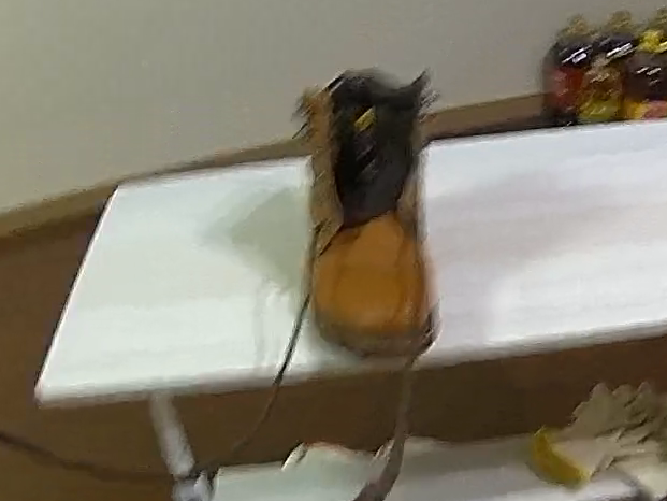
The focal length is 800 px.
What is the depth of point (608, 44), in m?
2.12
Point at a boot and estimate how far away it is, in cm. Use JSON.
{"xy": [373, 300], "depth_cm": 63.6}
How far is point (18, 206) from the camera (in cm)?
223.0
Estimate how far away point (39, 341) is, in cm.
182.9
